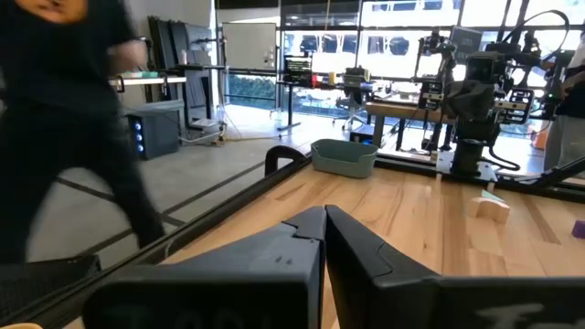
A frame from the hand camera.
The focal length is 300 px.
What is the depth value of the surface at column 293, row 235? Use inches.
3.1 inches
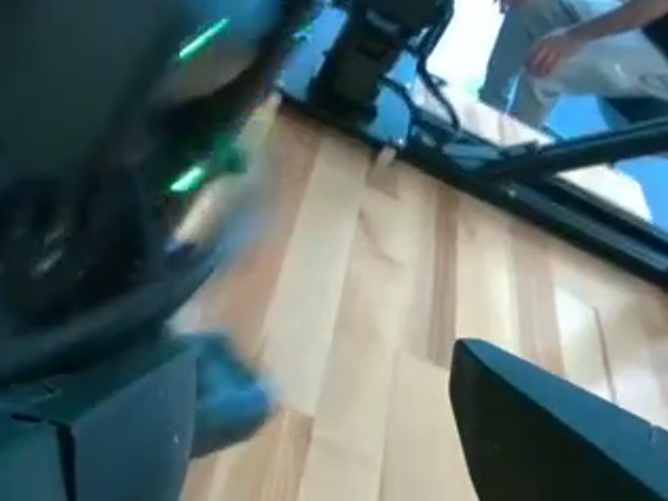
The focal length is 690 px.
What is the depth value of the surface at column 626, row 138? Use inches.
22.6 inches
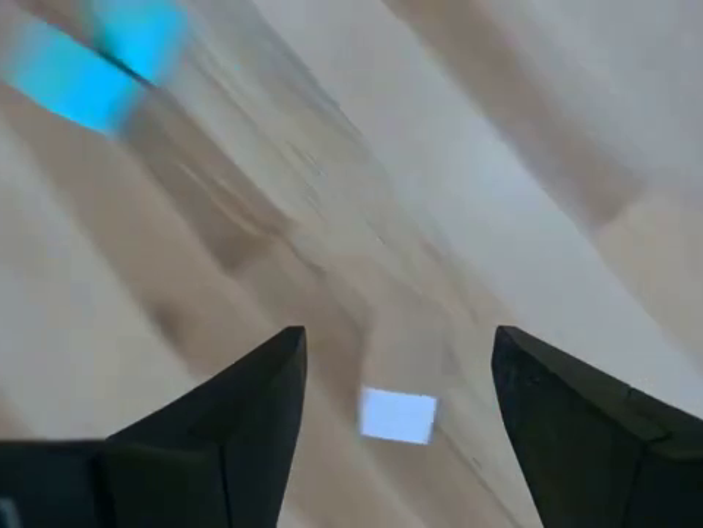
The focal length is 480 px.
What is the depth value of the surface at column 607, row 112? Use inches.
7.3 inches
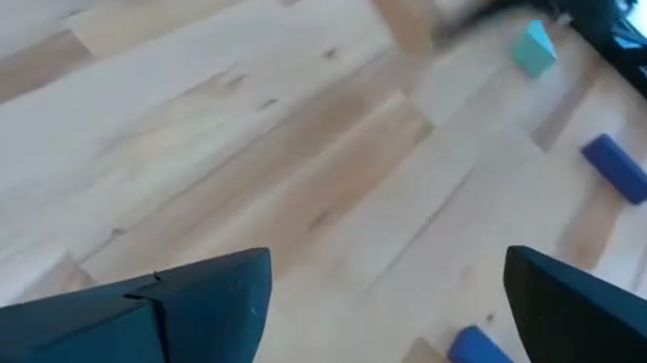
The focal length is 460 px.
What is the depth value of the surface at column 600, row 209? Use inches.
16.1 inches
